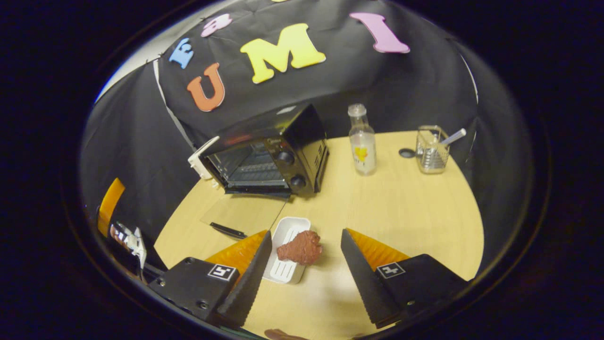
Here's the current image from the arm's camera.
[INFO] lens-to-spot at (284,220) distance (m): 0.300
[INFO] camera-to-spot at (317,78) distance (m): 0.505
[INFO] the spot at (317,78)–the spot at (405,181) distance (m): 0.536
